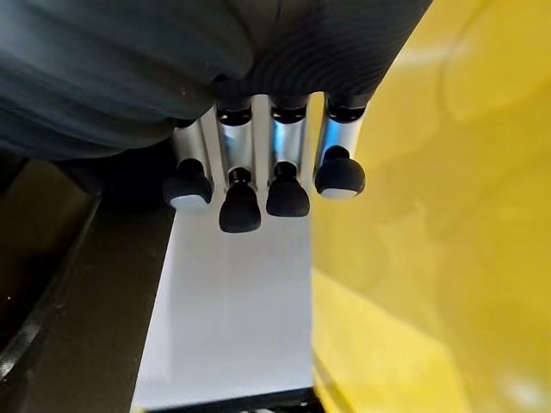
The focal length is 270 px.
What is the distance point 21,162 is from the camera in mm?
82

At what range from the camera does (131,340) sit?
0.274 ft

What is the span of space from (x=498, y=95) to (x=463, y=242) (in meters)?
0.108

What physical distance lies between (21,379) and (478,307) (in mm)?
260

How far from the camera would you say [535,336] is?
0.567ft

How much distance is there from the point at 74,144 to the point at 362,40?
72 mm

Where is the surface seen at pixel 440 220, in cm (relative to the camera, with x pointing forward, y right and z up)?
(22.5, 14.6, -0.1)

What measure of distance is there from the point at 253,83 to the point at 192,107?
0.021 meters

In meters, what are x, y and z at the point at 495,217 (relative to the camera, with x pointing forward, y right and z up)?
(0.193, 0.166, 0.002)

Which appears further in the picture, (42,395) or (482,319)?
(482,319)

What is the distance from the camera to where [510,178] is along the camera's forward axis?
186mm

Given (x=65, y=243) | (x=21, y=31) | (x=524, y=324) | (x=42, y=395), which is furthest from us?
(x=524, y=324)

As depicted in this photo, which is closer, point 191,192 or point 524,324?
point 191,192

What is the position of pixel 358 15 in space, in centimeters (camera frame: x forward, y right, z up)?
(6.0, 2.1, 4.5)

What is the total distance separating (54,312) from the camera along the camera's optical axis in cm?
7.1

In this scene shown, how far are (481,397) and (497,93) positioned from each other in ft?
0.726

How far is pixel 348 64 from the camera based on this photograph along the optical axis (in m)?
0.073

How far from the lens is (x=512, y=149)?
18.5 cm

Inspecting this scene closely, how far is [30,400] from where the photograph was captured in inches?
2.54

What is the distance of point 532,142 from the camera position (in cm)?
17.6

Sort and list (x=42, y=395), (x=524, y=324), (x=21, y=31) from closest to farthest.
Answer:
1. (x=21, y=31)
2. (x=42, y=395)
3. (x=524, y=324)

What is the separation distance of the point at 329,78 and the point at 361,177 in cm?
4.3

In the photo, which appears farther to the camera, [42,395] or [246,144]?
[246,144]
